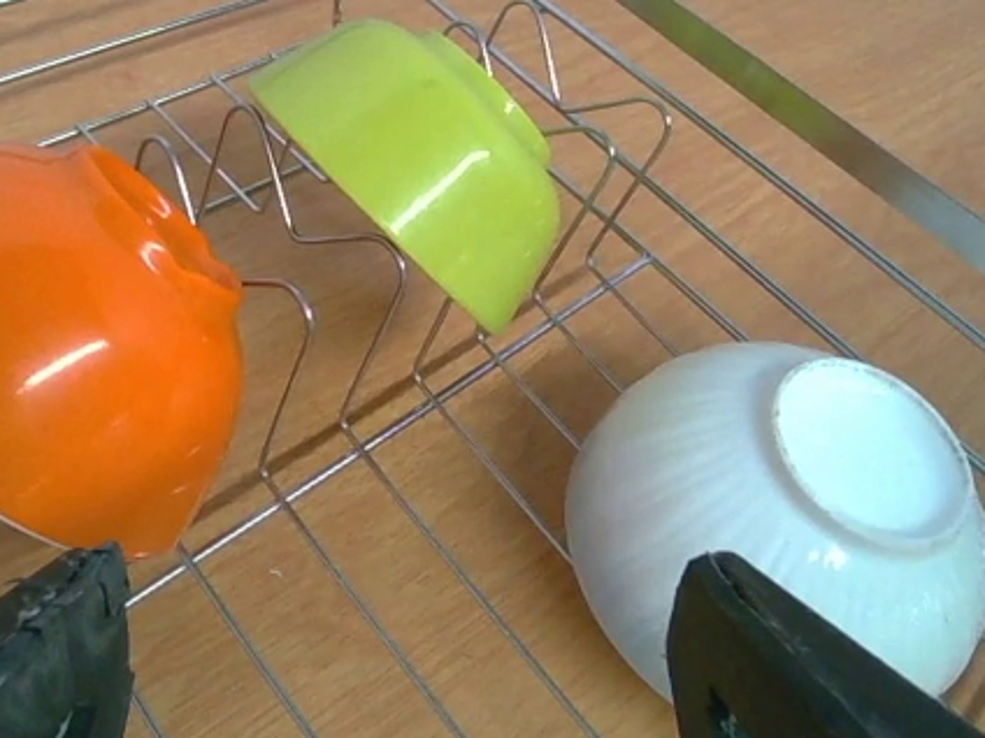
Counting only the direction the gripper points, the white bowl at <797, 460> is ahead of the jaw tips by 11.4cm.
Counting only the direction the gripper points, the lime green bowl at <430, 147> is ahead of the jaw tips by 16.4cm.
Counting only the direction the gripper points, the dish rack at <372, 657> is ahead of the jaw tips by 12.1cm.
Counting only the direction the gripper points, the orange bowl at <17, 305> is ahead of the jaw tips by 9.0cm.
Compared with the jaws, the orange bowl at <17, 305> is off to the left.
